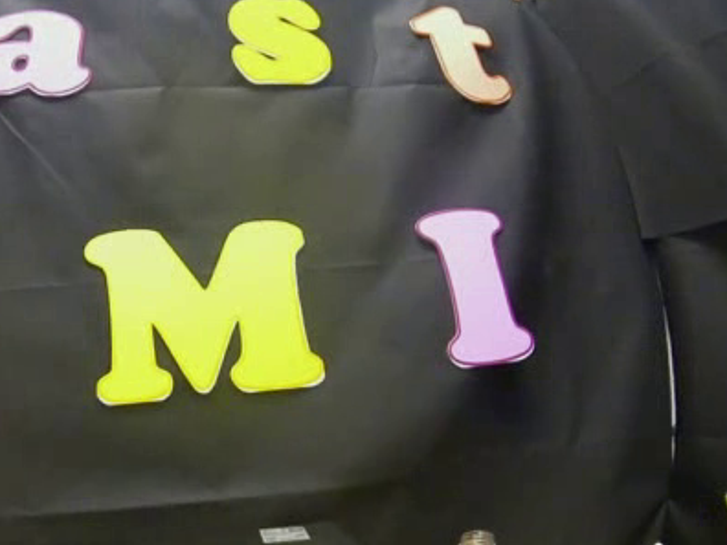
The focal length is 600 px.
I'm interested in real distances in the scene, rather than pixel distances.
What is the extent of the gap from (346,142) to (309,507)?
2.084 ft

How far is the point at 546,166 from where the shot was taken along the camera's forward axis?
102.2 cm

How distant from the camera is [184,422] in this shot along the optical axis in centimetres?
71.7

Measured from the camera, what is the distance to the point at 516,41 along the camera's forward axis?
3.572ft

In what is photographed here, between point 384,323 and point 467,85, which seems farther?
point 467,85

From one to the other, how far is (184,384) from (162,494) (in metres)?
0.17

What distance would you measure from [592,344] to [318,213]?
507 millimetres

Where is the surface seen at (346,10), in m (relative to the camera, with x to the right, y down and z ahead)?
(0.028, -0.566, 1.036)

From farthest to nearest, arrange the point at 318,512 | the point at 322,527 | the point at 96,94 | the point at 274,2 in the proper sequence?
the point at 274,2
the point at 96,94
the point at 318,512
the point at 322,527

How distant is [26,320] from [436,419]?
60.0 centimetres

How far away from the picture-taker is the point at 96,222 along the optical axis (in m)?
0.78

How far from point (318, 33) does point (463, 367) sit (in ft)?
2.24

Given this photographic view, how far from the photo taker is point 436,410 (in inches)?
32.76

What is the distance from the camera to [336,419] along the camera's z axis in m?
0.79

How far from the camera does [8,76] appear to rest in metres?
0.80

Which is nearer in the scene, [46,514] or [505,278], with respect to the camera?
[46,514]

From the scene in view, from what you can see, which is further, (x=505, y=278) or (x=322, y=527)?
(x=505, y=278)

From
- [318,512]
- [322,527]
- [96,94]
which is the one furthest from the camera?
[96,94]

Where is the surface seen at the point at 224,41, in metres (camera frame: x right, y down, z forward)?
(-0.191, -0.465, 0.948)

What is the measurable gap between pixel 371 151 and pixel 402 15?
0.38 m

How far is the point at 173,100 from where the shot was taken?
883mm

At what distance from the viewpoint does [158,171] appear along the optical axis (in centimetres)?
83.8

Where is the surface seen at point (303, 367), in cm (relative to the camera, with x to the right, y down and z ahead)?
(-8.2, 14.8, 79.9)
